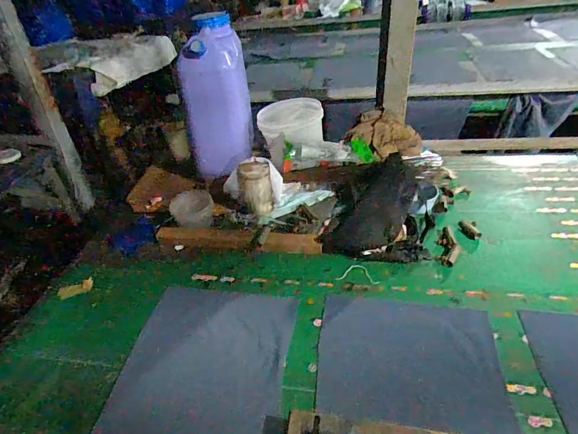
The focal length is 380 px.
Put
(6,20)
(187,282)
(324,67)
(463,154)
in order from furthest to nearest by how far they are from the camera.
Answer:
(324,67) > (6,20) > (463,154) > (187,282)

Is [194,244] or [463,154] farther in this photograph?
[463,154]

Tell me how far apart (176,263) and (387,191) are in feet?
1.946

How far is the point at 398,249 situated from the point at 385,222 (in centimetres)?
8.6

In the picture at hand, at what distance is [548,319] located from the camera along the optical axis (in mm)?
759

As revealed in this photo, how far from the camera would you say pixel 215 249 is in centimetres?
98.4

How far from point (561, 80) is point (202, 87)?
6.742 feet

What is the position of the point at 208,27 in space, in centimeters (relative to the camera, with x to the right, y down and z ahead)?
(-23.8, -55.7, 111.3)

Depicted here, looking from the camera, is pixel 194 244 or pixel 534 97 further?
pixel 534 97

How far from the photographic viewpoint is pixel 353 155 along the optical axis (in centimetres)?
107.6

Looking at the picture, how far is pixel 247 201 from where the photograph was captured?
1064 mm

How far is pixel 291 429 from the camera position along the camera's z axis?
1.833ft

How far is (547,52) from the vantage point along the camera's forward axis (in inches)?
86.92

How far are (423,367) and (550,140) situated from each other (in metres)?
1.115

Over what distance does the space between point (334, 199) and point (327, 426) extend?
2.093 feet

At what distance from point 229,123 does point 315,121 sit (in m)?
0.277

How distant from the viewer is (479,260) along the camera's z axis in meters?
0.912

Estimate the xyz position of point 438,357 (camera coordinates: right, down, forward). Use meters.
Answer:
(0.270, 0.253, 0.697)

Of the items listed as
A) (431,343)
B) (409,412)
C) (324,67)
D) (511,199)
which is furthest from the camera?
(324,67)

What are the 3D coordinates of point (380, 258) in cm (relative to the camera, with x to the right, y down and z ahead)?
(21.8, 10.0, 92.1)

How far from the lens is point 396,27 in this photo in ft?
3.984

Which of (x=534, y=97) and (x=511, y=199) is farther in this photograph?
(x=534, y=97)

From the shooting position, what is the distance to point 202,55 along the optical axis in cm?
105.5
